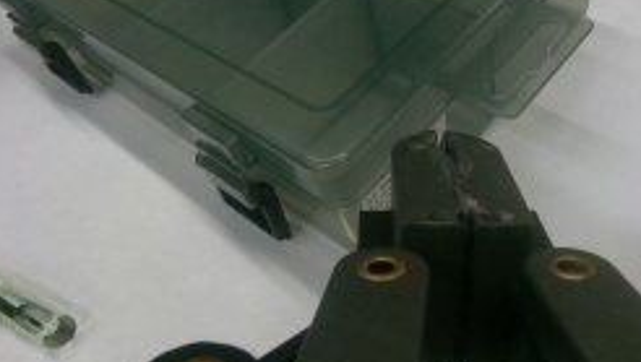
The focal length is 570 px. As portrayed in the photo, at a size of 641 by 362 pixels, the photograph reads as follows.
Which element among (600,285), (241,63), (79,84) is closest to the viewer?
(600,285)

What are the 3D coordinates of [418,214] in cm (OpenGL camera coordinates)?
(1.5, -0.5, -8.2)

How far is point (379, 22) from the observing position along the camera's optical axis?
0.509 ft

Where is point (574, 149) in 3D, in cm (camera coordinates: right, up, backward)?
(7.8, 1.0, -16.5)

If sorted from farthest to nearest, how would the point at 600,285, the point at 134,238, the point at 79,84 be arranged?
the point at 79,84 > the point at 134,238 > the point at 600,285

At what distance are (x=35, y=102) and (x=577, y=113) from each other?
0.693 feet

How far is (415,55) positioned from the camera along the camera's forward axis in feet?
0.46

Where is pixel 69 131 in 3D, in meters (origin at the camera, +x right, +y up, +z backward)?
(-0.094, 0.019, -0.231)

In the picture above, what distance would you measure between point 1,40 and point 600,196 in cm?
27.1

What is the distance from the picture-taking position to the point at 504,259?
78 millimetres

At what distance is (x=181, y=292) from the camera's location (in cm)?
17.2

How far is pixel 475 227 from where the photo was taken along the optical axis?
78 mm

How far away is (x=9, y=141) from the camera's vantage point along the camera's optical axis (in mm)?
237

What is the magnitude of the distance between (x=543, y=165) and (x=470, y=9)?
53mm

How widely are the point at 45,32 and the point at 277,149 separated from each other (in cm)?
12.7

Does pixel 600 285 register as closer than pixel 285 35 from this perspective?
Yes

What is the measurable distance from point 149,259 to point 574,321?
0.15 m

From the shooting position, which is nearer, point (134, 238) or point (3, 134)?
point (134, 238)

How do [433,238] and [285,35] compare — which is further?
[285,35]

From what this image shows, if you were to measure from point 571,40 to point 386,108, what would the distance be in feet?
0.18

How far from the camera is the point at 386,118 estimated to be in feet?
0.43

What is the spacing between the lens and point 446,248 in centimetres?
8.1

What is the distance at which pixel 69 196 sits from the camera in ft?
0.69
